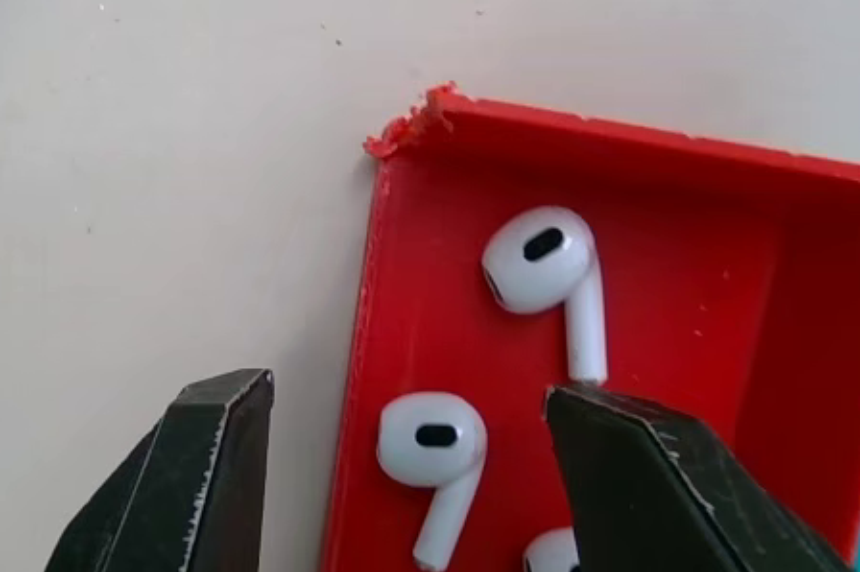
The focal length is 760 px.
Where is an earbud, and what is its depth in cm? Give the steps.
Location: (540, 262)
Endpoints: (507, 308), (601, 288)
Span in the image = √((601 - 507)² + (308 - 288)²) = 96 px
Real span ≈ 1.6 cm
Depth = focal length × real span / span in the image = 760 × 1.6 / 96 = 12.7 cm
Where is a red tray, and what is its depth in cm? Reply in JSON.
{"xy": [761, 269], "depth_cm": 12.8}
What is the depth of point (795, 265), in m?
0.124
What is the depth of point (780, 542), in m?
0.065
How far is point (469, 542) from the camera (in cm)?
13.3
